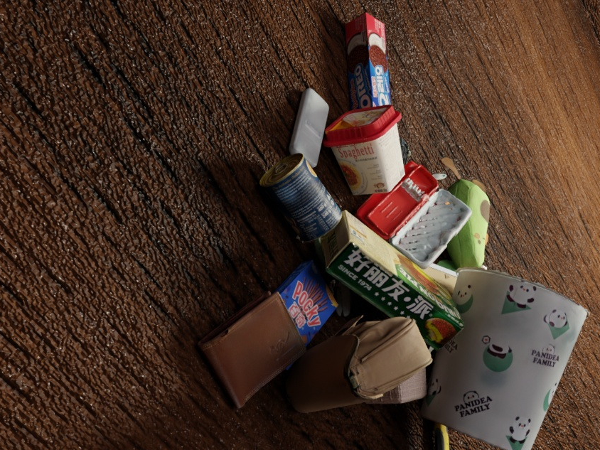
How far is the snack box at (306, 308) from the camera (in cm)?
92.9
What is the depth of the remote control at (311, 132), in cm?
104.7
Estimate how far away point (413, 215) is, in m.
1.125
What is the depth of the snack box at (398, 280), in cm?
99.7
